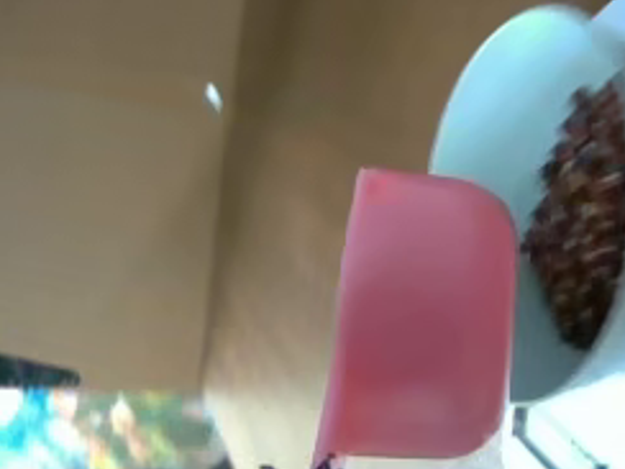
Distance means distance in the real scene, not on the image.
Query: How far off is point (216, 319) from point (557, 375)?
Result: Roughly 81.6 centimeters
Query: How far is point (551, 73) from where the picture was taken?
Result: Roughly 28.1 centimeters
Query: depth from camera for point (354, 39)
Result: Roughly 64.5 centimeters
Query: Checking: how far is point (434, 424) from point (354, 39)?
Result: Roughly 57.1 centimeters
